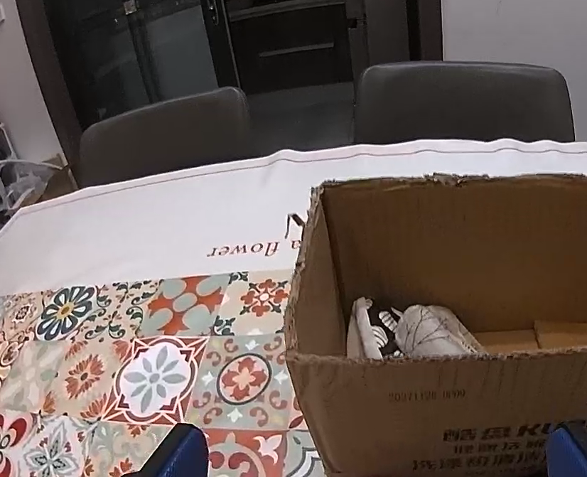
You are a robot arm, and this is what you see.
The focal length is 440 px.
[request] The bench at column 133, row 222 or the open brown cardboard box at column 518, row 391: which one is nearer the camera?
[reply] the open brown cardboard box
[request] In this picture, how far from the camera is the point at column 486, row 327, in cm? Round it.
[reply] 33 cm
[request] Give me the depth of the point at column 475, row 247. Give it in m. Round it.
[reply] 0.29 m
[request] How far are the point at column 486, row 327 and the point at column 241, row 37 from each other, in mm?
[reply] 3471 mm
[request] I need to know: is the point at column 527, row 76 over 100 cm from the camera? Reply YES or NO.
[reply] NO
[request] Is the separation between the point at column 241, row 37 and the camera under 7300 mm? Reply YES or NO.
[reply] YES
